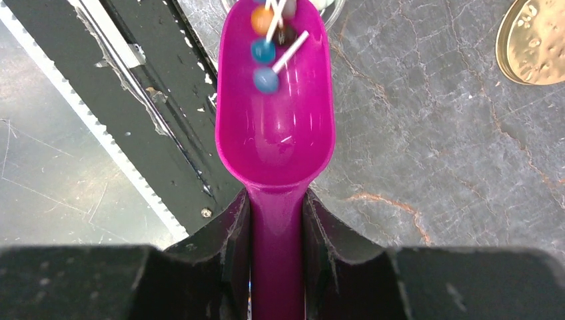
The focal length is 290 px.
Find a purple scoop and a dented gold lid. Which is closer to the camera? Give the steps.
Purple scoop: at (275, 127), depth ≈ 15.7 cm
Dented gold lid: at (530, 38), depth ≈ 22.5 cm
Compare the depths: 15.7 < 22.5
Answer: purple scoop
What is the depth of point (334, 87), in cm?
25.4
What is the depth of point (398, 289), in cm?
3.4
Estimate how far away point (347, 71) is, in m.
0.249
